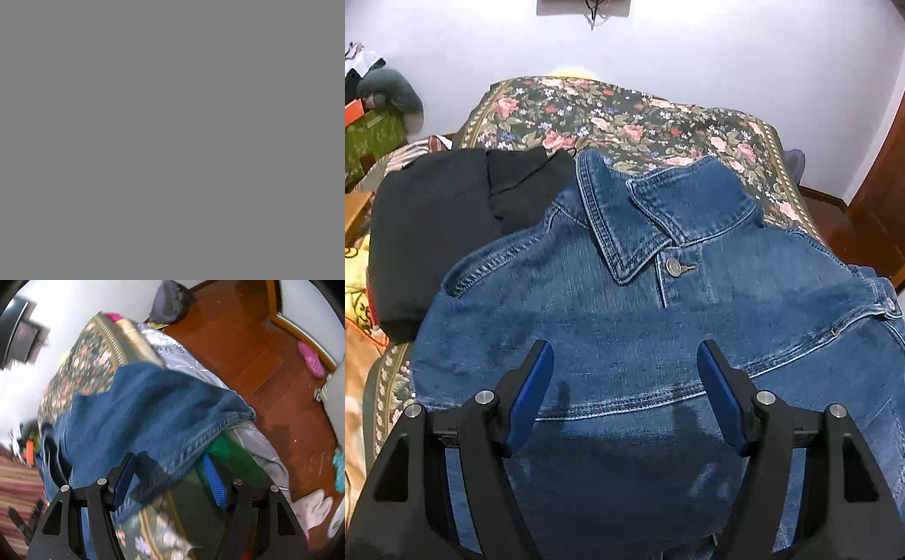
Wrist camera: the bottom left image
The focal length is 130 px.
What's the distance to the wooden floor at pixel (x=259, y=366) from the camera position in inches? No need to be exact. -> 21
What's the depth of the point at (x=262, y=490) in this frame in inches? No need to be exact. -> 2
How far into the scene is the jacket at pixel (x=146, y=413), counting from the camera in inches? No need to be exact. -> 5
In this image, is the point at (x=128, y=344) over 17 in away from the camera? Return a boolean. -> False
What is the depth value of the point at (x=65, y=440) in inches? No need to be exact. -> 6
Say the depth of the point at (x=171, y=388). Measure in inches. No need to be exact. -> 5
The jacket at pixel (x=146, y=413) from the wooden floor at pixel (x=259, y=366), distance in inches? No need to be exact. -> 28
